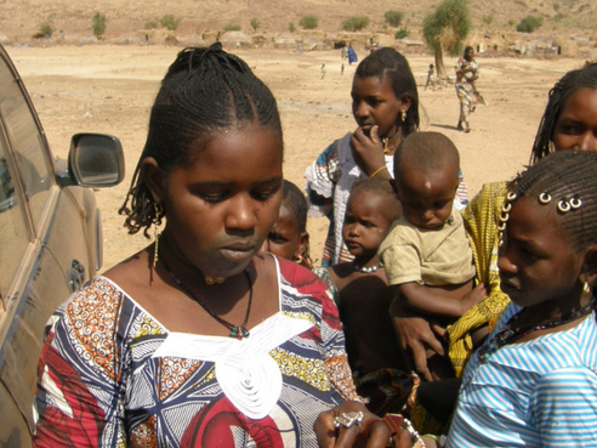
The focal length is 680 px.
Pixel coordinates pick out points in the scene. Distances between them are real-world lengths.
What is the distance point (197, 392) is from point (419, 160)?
1525mm

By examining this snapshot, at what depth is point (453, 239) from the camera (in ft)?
8.68

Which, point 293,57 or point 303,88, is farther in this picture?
point 293,57

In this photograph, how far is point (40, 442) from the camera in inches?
50.8

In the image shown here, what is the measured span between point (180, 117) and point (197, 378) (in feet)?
1.76

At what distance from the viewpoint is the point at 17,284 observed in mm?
2045

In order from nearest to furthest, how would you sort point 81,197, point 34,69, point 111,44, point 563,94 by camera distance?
1. point 563,94
2. point 81,197
3. point 34,69
4. point 111,44

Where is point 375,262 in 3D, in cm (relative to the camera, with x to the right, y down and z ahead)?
(33, 17, 296)

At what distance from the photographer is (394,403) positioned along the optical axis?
281 cm

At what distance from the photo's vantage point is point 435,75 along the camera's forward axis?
2486 centimetres

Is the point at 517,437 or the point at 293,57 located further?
the point at 293,57

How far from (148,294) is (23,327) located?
65 cm

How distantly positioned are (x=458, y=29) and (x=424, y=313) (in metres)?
29.3

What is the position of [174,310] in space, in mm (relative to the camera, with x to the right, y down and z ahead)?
(-263, 181, 1423)

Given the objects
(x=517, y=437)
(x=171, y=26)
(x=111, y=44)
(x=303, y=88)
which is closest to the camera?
(x=517, y=437)

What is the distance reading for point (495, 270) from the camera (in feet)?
7.98

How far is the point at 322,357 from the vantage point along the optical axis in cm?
159

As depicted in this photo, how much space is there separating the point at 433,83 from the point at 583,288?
22318mm

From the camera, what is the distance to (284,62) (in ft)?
94.2

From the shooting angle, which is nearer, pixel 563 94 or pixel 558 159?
pixel 558 159

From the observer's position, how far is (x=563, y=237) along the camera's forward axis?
66.9 inches

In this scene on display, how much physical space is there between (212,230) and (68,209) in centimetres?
201

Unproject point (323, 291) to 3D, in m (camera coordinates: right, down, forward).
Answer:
(0.06, 0.17, 1.71)
